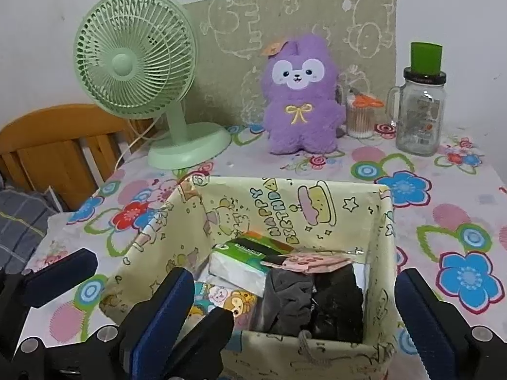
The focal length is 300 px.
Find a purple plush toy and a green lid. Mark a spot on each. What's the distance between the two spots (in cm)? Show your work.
Purple plush toy: at (302, 117), depth: about 47.8 cm
Green lid: at (424, 55), depth: about 39.1 cm
Offset across the image: about 20.3 cm
Depth offset = 47.8 - 39.1 = 8.7 cm
Straight-line distance = sqrt(offset across the image^2 + depth offset^2) = sqrt(20.3^2 + 8.7^2) = 22.1 cm
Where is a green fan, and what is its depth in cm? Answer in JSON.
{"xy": [135, 44], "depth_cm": 34.4}
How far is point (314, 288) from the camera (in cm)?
22.0
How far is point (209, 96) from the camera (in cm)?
61.7
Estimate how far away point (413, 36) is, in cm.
48.8
